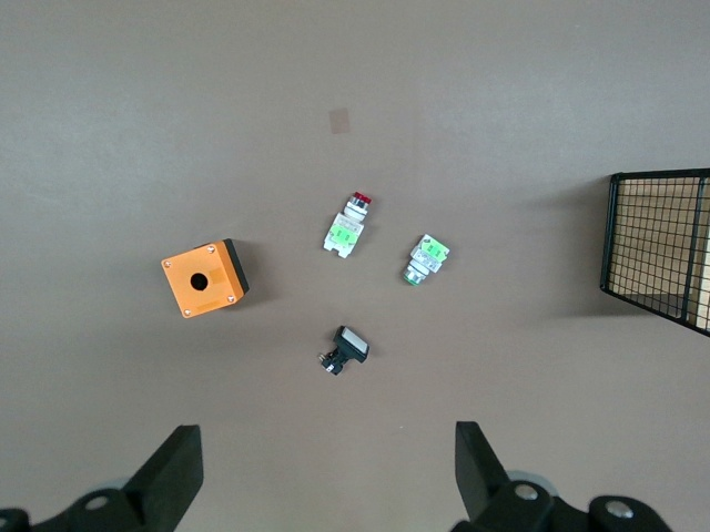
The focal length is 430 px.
How far into the scene is the surface at [507, 33], counting from the camera? Answer in cm. Just the number.

52.3

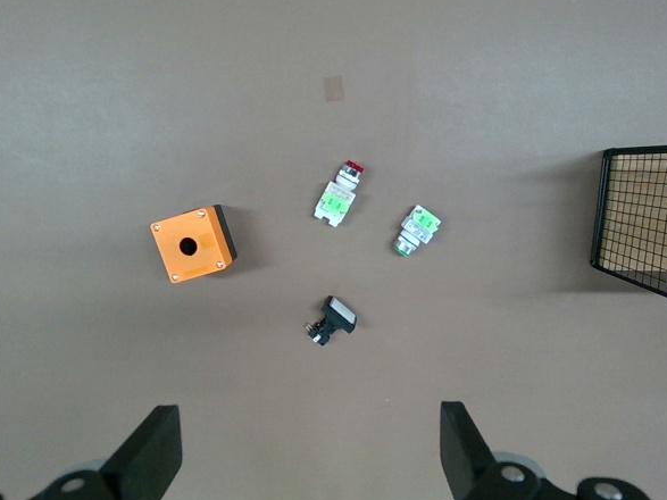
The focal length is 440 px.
How far into the scene is the surface at [350, 180], counting from the camera? Answer in cm. Just the number.

54.9

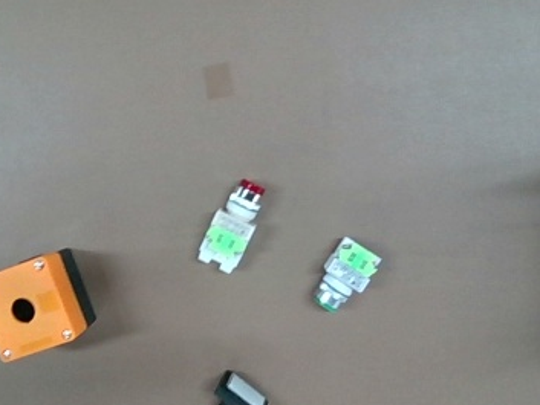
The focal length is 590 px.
How far into the scene is the surface at [499, 135], counting from the camera? Answer in cm. Just the number.

54.3

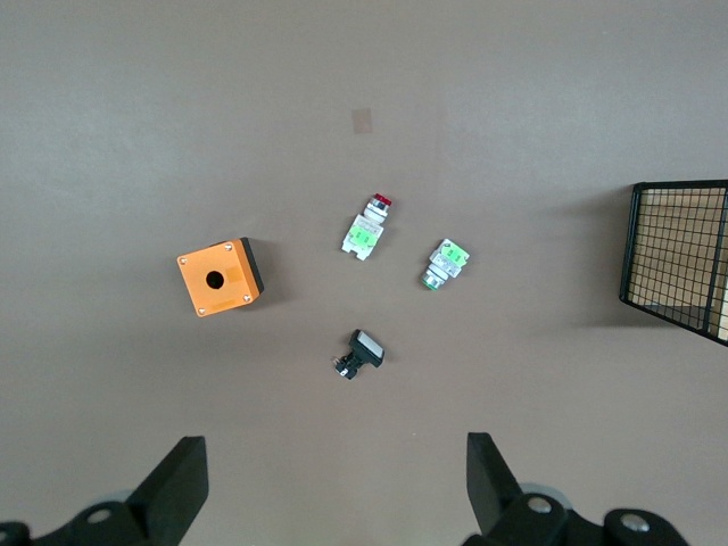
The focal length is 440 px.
How far into the scene is the surface at [534, 455], counting from the camera? Answer in cm. Just the number.

64.0

